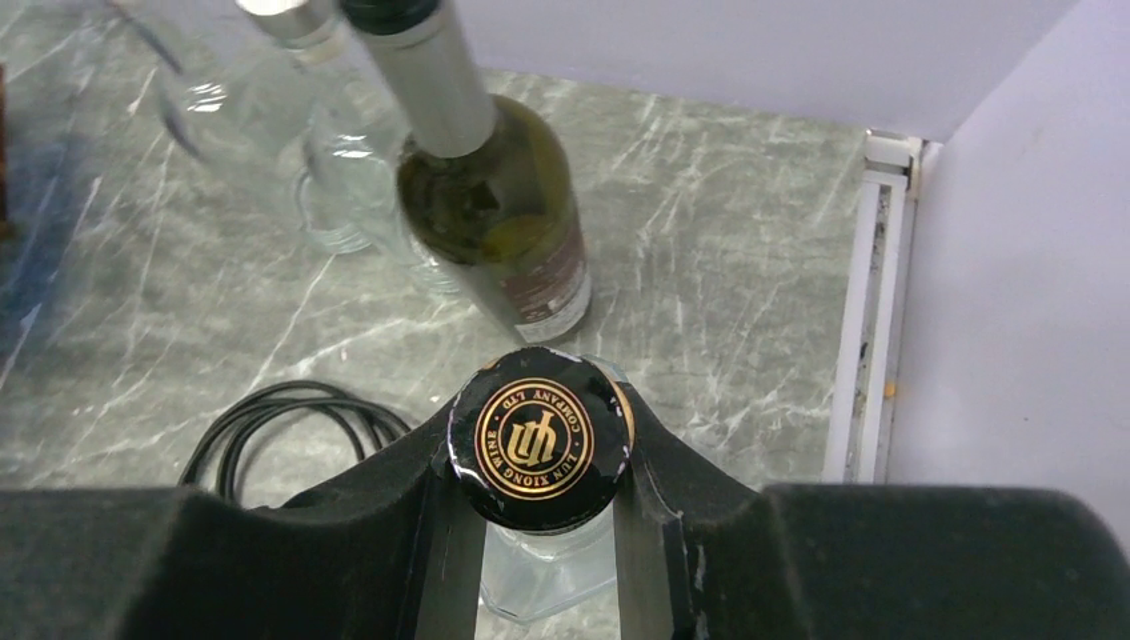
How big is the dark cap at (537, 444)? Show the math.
Real span ≈ 3.2 cm
Opposite edges: (516, 530), (560, 352)
Span in pixels = √((560 - 516)² + (530 - 352)²) = 183 px
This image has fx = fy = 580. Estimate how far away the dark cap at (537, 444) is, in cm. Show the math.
Depth = focal length · real span / span in pixels = 580 · 3.2 / 183 = 10.1 cm
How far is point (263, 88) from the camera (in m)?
0.301
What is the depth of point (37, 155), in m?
0.490
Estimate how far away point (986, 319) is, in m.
0.324
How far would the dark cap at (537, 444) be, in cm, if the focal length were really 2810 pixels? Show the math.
Depth = focal length · real span / span in pixels = 2810 · 3.2 / 183 = 49.1 cm
